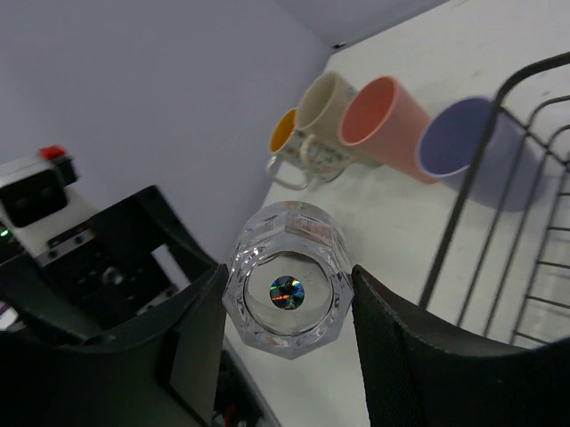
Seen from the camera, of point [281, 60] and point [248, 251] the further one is point [281, 60].
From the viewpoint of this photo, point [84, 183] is 0.707 metres away.
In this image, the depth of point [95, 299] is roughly 0.257 metres.
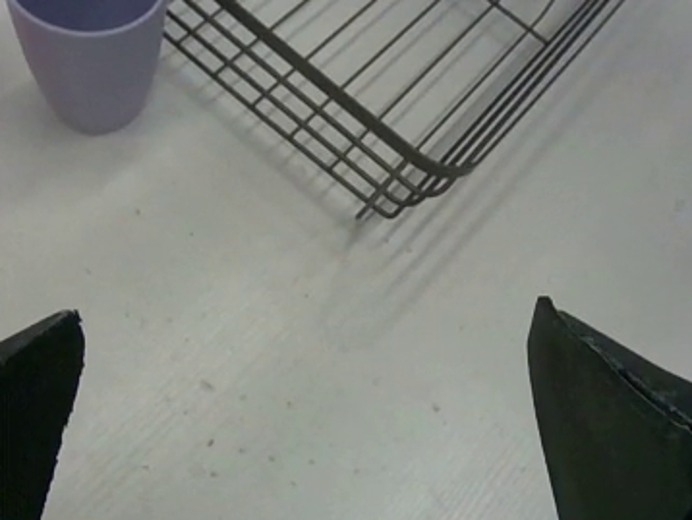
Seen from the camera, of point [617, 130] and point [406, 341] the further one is point [617, 130].
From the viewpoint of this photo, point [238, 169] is 0.447 metres away.
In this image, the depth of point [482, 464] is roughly 0.411 metres.
